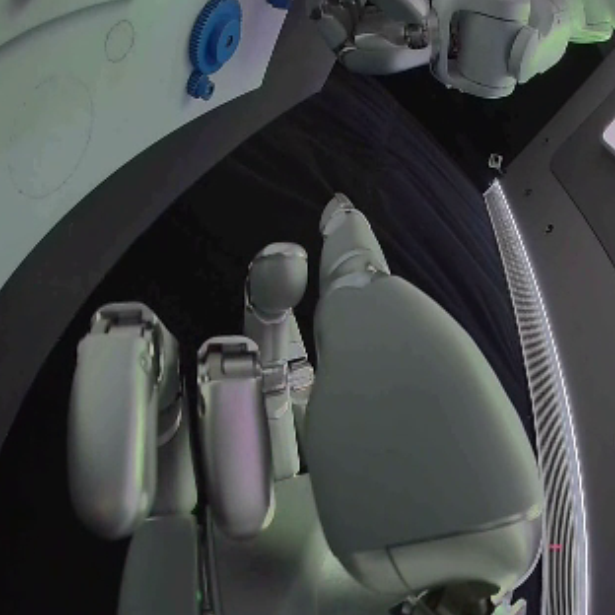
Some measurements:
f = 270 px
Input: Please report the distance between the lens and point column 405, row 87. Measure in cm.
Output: 218.6 cm
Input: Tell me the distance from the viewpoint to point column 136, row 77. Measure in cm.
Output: 14.6 cm
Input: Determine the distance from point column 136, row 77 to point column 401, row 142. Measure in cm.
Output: 198.8 cm
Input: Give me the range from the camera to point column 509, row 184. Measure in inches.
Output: 80.3 in
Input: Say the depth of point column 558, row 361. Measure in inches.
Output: 39.1 in
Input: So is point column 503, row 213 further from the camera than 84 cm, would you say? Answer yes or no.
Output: Yes
